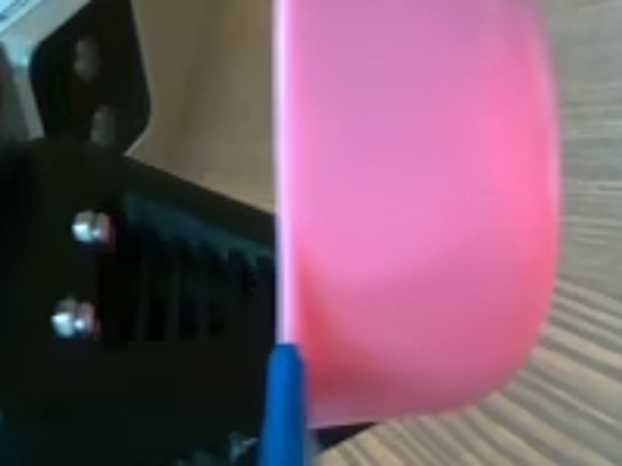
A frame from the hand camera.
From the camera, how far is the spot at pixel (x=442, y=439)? 15.3 in.
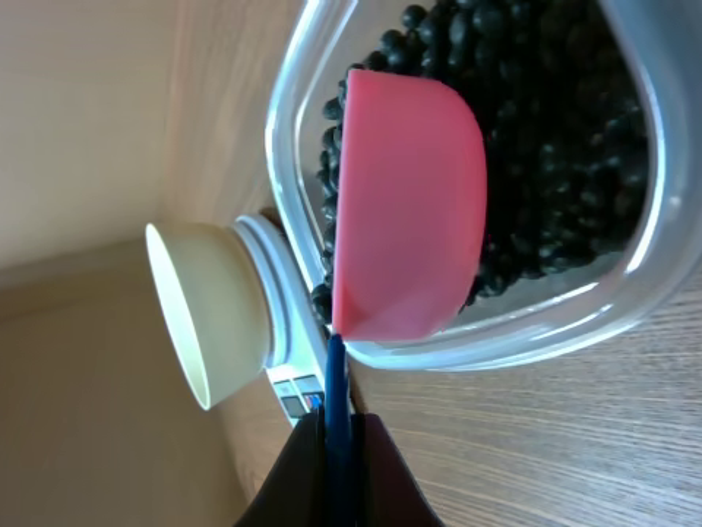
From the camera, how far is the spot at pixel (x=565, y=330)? 3.9 in.
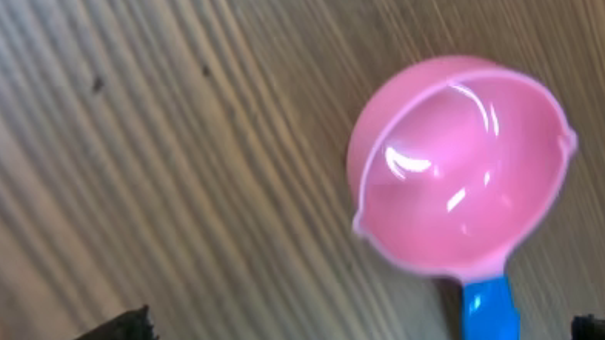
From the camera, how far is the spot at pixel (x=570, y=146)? 6.1 in.
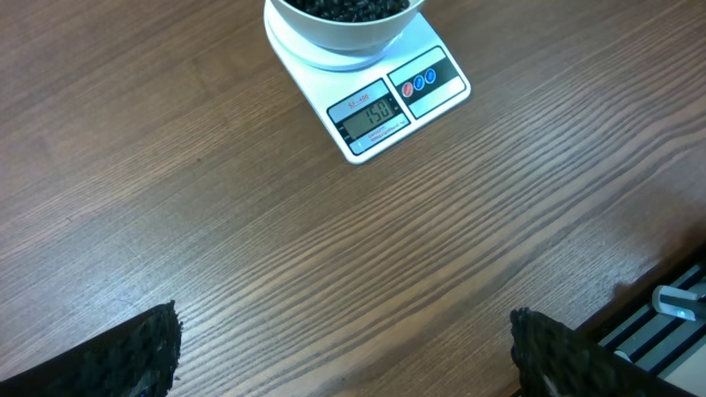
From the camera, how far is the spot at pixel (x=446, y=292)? 13.4 in.
